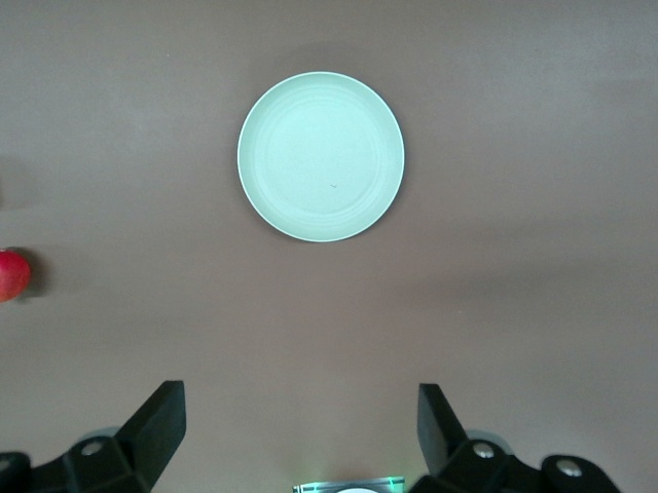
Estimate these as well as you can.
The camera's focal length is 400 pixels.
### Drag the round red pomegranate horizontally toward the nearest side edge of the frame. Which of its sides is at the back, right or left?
right

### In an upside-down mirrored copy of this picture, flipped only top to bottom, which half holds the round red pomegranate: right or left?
left

